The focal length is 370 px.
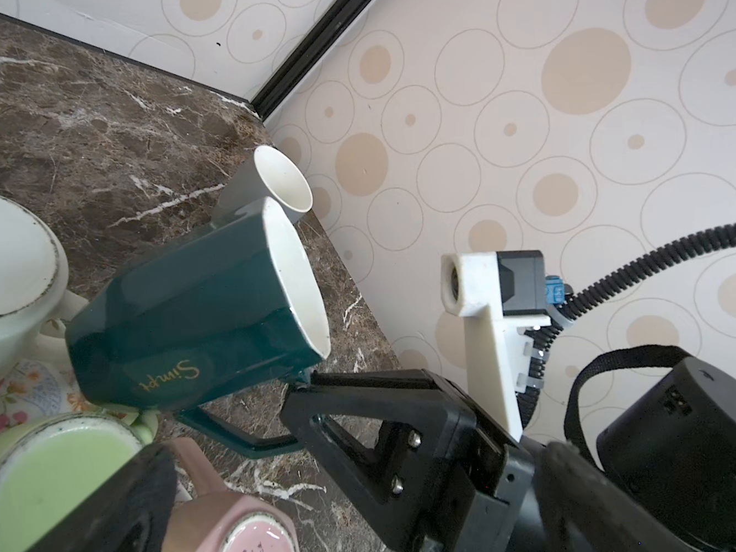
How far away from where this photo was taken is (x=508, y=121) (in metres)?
0.555

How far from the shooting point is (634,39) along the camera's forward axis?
18.91 inches

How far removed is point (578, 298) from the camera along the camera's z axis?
195 millimetres

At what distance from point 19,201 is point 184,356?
233mm

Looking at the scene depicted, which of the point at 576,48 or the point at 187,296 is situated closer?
the point at 187,296

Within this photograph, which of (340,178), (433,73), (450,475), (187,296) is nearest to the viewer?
(187,296)

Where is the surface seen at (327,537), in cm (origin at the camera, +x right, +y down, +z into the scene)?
(-3.8, 22.0, 34.7)

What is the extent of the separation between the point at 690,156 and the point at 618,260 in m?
0.145

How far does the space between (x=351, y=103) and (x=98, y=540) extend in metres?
0.668

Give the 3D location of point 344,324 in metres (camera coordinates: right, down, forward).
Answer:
(-0.034, 0.064, 0.534)

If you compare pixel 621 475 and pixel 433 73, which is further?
pixel 433 73

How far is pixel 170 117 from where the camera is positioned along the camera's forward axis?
17.75 inches

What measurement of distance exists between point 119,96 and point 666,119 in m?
0.673

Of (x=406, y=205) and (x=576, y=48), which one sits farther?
(x=406, y=205)

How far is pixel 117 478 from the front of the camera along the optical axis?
7.9cm

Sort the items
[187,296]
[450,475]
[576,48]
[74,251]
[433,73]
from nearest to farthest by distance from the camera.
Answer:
[187,296]
[450,475]
[74,251]
[576,48]
[433,73]

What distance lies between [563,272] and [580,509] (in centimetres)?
54.3

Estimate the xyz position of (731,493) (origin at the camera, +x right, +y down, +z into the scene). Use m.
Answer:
(0.141, 0.079, 0.155)

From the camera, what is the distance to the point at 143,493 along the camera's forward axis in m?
0.083

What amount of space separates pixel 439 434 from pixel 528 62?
0.544 metres

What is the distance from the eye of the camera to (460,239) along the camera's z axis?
0.615 m

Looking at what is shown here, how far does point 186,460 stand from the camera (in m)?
0.212

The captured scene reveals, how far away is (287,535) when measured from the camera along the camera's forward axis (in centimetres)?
18.7
